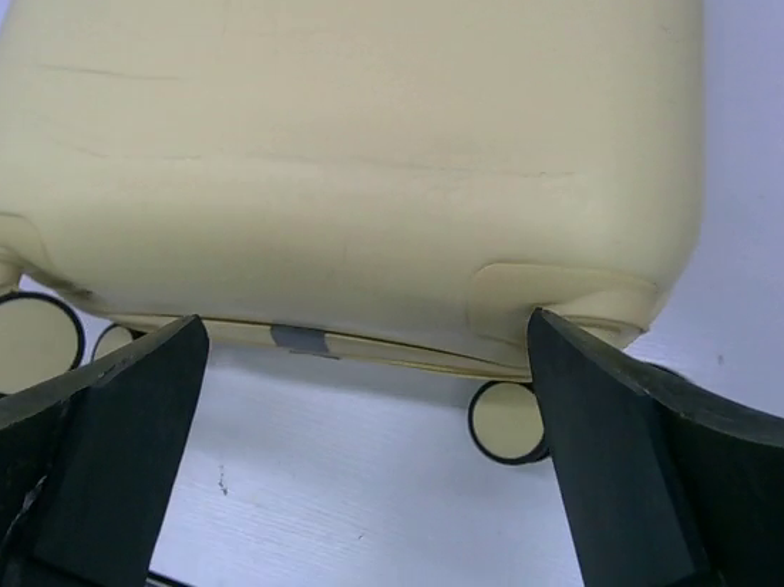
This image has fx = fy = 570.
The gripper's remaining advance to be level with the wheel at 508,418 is 6 cm.
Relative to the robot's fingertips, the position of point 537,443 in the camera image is lower.
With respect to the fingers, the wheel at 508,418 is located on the right.
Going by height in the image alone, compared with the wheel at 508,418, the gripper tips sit higher.
